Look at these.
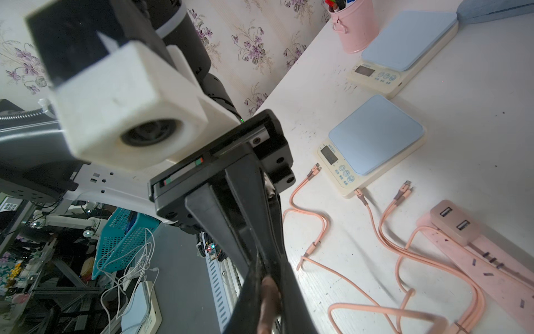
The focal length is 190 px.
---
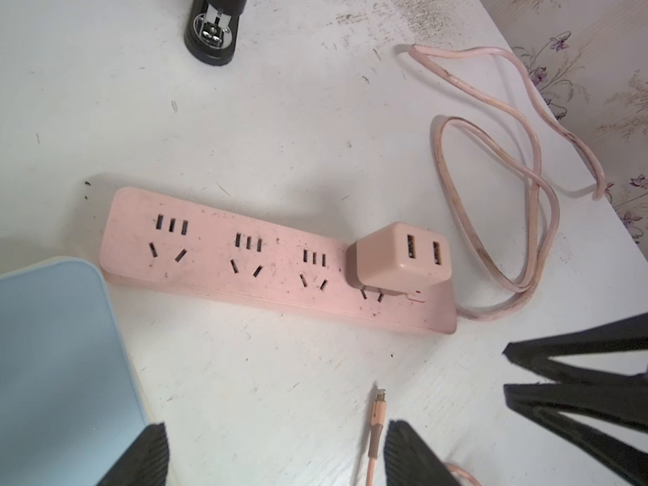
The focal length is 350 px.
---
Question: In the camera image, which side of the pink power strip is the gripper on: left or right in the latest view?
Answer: Right.

